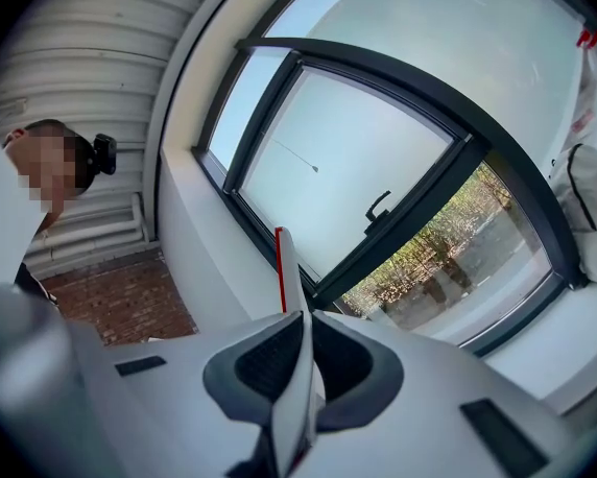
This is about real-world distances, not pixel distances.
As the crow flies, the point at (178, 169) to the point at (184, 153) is 26.8 cm.
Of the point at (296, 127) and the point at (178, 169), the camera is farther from the point at (178, 169).
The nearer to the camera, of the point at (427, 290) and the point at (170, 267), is the point at (427, 290).
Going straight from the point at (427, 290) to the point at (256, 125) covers 108.4 cm.
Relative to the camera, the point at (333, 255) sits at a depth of 69.2 cm.
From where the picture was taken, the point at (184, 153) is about 98.3 cm away.
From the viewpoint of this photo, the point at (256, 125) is 65.6 cm away.
